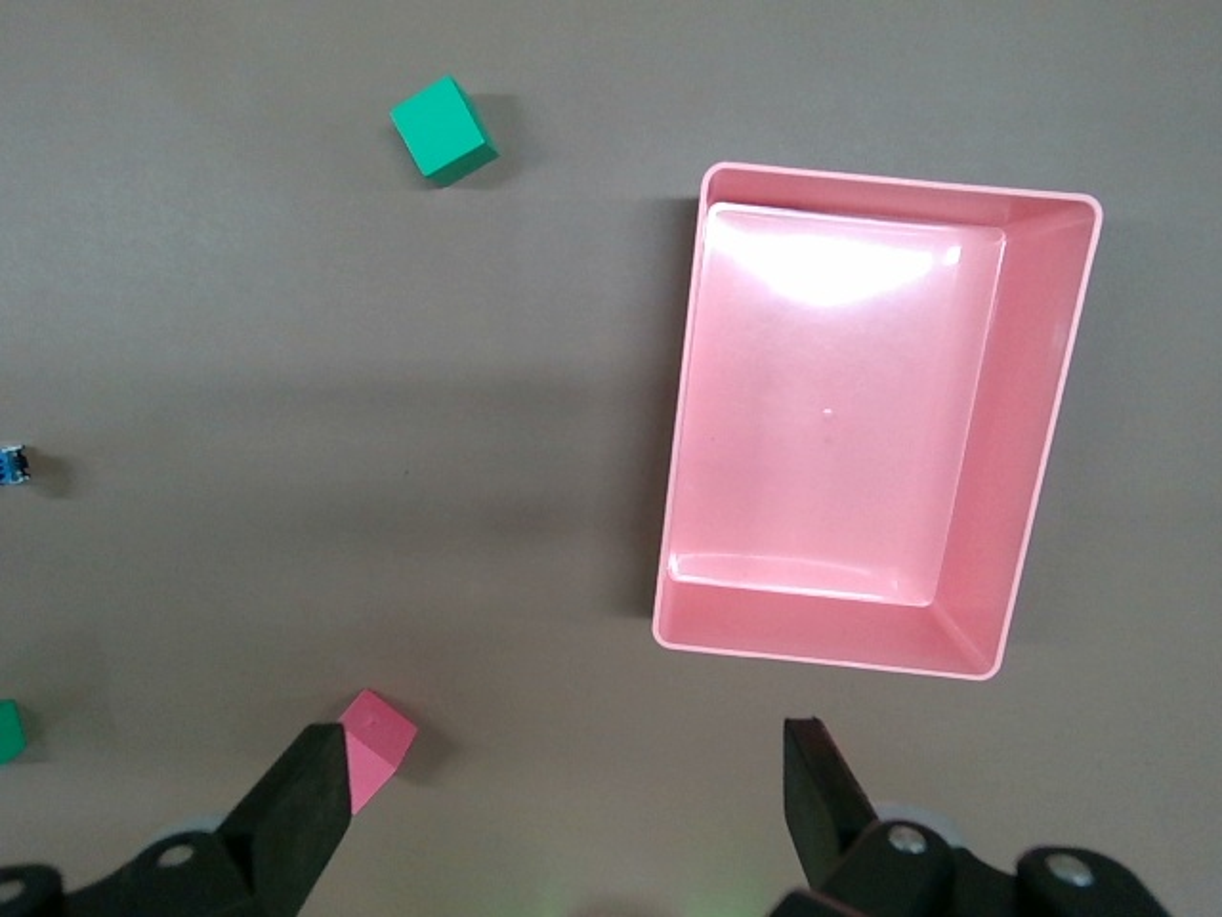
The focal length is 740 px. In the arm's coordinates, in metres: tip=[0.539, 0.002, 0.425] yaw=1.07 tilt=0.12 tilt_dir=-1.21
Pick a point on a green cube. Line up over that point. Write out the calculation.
Green cube: at (443, 132)
Where the gripper would land: (640, 423)
Gap right in the picture ≈ -0.130 m
Gap up in the picture ≈ 0.207 m
Picture right, in the arm's axes = (cos(yaw), sin(yaw)) = (cos(1.07), sin(1.07)) = (0.480, 0.877)
Picture up, in the arm's axes = (-sin(yaw), cos(yaw)) = (-0.877, 0.480)
Move = gap right × picture right + gap up × picture up = -0.130 × (0.480, 0.877) + 0.207 × (-0.877, 0.480) = (-0.244, -0.015) m
Target = tip + move = (0.539, 0.002) + (-0.244, -0.015) = (0.295, -0.013) m
Length of the move = √((-0.244)² + (-0.015)²) = 0.244 m
Already lined up (within 0.02 m)? 0.244 ≥ 0.02, so no
